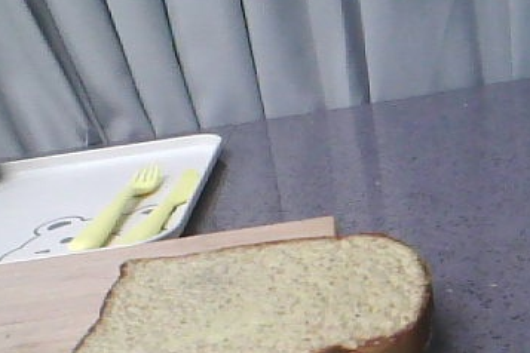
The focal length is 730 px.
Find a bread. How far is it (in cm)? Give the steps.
Position in the image: (257, 313)
Edge pixels: (73, 352), (432, 302)
Size in the image = √((432 - 73)² + (352 - 302)²) = 362 px
Physical size ≈ 14.0 cm
Depth = focal length × physical size / size in the image = 730 × 14.0 / 362 = 28.2 cm
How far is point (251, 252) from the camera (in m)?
0.345
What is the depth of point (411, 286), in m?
0.290
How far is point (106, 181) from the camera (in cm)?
62.8
